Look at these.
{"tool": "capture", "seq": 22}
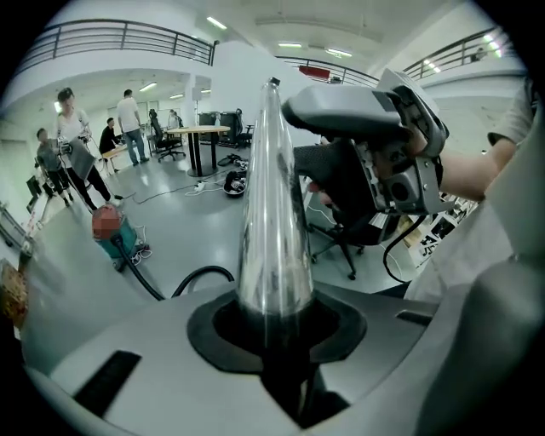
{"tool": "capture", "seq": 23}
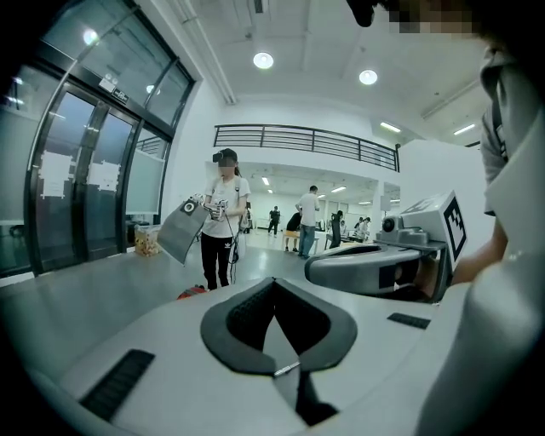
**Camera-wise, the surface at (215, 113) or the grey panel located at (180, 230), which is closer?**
the grey panel located at (180, 230)

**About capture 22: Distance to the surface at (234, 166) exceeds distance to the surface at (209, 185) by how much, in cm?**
roughly 65 centimeters

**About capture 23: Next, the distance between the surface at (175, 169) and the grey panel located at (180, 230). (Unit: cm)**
roughly 280 centimeters

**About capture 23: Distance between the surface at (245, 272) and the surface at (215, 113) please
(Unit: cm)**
roughly 474 centimeters

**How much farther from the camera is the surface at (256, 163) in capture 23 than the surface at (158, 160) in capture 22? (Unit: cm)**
123 centimeters

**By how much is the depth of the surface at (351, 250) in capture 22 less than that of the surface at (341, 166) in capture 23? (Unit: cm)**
210 centimeters

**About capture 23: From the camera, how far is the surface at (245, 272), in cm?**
roughly 206 centimeters

